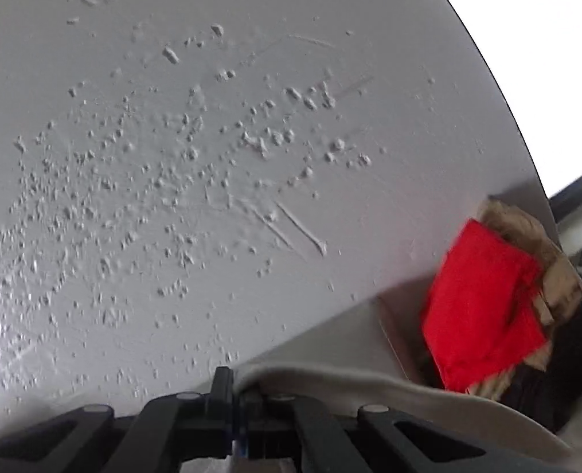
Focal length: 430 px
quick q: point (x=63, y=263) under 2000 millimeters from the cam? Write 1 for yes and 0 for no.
1
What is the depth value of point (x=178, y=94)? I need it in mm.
approximately 582 millimeters
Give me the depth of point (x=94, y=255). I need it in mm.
approximately 654 millimeters
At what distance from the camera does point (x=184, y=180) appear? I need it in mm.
approximately 619 millimeters
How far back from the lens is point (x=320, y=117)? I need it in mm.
approximately 591 millimeters
